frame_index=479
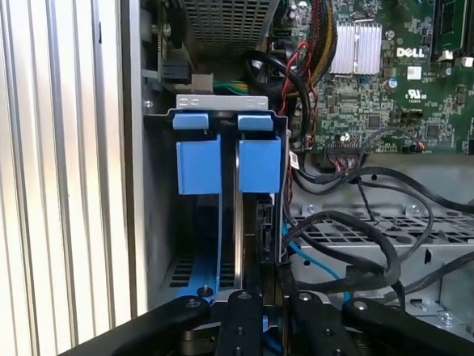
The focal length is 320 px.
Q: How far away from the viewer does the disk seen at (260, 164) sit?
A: Approximately 0.158 m.
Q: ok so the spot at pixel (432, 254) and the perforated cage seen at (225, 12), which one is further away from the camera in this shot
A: The spot at pixel (432, 254).
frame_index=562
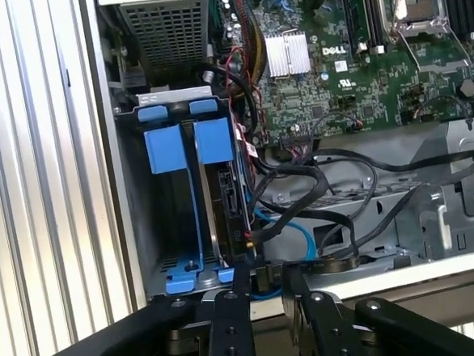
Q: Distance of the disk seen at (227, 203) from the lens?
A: Approximately 0.200 m.
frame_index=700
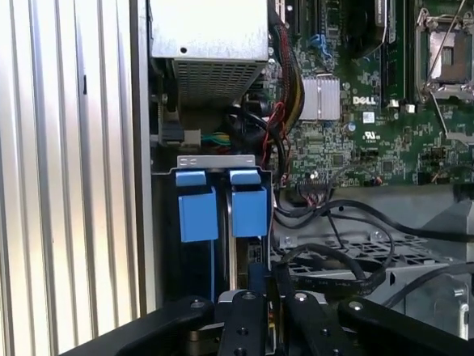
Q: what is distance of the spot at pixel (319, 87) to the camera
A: Approximately 0.320 m.
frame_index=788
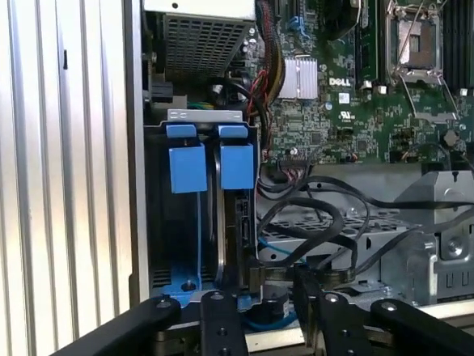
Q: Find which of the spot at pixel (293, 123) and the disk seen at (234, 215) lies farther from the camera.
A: The spot at pixel (293, 123).
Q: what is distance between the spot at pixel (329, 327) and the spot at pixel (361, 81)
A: Approximately 0.321 m.
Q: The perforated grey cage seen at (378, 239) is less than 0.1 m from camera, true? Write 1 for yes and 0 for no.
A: 0
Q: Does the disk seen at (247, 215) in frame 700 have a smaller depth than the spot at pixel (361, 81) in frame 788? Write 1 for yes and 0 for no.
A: 1
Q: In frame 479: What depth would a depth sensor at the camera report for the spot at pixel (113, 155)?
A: Approximately 0.309 m.
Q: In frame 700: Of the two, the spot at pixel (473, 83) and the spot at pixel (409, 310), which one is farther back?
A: The spot at pixel (473, 83).
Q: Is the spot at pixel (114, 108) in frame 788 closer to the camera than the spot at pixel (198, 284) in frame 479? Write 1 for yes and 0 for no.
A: 0
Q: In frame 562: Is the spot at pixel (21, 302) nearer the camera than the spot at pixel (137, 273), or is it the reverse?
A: The spot at pixel (137, 273).
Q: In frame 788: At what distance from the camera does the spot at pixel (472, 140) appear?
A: Approximately 0.399 m.
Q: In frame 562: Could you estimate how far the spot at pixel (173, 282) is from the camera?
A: Approximately 0.186 m.
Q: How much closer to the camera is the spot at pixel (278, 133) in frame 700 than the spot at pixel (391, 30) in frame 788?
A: 0.112 m.
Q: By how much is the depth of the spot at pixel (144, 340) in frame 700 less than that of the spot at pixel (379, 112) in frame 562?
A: 0.263 m.
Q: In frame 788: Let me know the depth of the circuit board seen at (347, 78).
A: Approximately 0.358 m.
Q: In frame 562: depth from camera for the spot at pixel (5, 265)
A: Approximately 0.326 m.
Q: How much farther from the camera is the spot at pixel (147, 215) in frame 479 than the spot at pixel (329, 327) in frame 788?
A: 0.065 m.
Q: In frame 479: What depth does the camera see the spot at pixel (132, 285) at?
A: Approximately 0.155 m.
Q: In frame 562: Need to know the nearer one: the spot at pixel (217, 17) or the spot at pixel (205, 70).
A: The spot at pixel (205, 70).
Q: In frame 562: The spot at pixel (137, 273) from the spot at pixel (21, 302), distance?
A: Approximately 0.231 m.
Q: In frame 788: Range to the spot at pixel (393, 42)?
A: Approximately 0.368 m.
